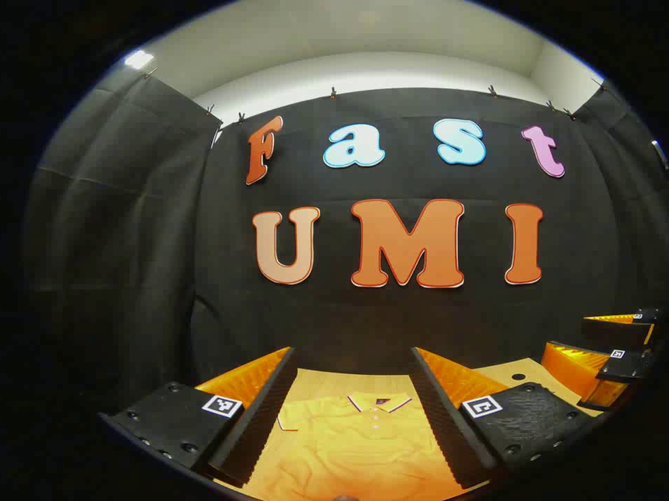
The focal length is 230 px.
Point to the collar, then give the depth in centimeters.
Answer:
(379, 402), 52.8 centimeters

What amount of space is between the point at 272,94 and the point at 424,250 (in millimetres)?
1338

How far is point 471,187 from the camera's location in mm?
667

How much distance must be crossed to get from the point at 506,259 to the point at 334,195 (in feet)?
2.256

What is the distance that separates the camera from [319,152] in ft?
2.815

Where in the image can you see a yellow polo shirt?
(352, 444)

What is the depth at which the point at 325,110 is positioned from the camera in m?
0.872

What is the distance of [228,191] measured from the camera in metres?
0.972

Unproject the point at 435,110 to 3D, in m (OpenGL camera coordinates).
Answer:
(0.420, 0.697, -0.713)

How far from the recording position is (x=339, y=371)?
0.778 metres

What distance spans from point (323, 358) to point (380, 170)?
2.824ft

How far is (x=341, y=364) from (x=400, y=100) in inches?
52.09

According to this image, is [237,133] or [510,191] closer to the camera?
[510,191]

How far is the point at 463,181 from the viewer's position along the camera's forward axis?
2.219ft

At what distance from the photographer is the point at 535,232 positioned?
54.2 centimetres

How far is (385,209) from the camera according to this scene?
75.1 centimetres

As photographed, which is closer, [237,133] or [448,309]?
[448,309]

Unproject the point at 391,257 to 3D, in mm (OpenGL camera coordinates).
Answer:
(193, -25, -742)

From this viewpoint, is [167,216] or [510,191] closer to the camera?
[510,191]
